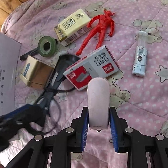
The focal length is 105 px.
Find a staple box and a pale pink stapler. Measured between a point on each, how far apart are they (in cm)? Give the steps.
Staple box: pixel (91, 68), depth ≈ 15.0 cm
Pale pink stapler: pixel (98, 104), depth ≈ 10.6 cm
Difference in the image plane ≈ 4.5 cm
Depth difference = 15.0 − 10.6 = 4.4 cm
Distance = √(difference in the image plane² + depth difference²) = √(4.5² + 4.4²) = 6.3 cm
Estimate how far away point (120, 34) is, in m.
0.17
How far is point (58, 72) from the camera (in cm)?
16.6
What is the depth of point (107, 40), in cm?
17.4
